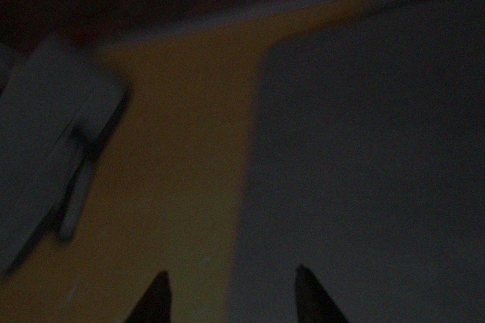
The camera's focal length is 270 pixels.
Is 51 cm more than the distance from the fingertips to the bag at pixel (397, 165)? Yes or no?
yes
